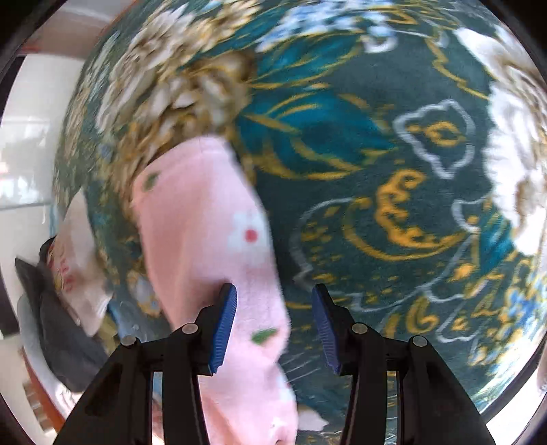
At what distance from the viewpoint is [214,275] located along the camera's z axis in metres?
0.13

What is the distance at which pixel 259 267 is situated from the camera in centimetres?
14.4

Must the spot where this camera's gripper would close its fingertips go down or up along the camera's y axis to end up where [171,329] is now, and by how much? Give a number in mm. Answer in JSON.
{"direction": "down", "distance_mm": 86}

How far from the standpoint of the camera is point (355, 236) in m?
0.13

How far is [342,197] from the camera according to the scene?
13.0cm

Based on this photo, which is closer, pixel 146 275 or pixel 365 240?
pixel 365 240

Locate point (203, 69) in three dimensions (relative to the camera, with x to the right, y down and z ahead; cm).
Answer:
(-7.3, -17.6, 16.3)

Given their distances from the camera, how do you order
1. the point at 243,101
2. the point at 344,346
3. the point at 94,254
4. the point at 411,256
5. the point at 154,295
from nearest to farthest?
the point at 344,346
the point at 411,256
the point at 243,101
the point at 154,295
the point at 94,254

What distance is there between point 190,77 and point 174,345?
0.25 metres

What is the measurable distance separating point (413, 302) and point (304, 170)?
0.12 metres

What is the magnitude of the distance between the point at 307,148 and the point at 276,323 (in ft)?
0.42

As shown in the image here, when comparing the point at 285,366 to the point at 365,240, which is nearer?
the point at 365,240

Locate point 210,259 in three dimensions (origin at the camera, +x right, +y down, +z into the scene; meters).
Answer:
(-0.039, 0.016, 0.129)

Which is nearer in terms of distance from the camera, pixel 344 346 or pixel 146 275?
pixel 344 346

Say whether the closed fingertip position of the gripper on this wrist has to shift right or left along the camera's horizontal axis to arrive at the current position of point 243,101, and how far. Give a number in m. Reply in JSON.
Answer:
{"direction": "left", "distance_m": 0.025}

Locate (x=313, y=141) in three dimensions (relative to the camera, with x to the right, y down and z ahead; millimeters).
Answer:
(28, -64, 133)

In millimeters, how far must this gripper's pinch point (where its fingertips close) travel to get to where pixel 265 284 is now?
16

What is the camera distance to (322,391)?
15.5 centimetres

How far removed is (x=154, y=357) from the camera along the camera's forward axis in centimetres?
6.1

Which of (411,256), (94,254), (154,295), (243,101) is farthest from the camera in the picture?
(94,254)

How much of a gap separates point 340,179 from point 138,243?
0.24 metres

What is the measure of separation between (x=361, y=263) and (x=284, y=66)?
0.542 ft

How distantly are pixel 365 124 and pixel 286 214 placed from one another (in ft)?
0.28

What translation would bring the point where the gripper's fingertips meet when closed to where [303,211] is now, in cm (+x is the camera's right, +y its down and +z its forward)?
(2.0, -5.2, 1.3)

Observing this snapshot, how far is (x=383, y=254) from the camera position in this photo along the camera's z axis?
0.404 feet

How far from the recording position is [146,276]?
232 mm

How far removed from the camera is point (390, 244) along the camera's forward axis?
0.394ft
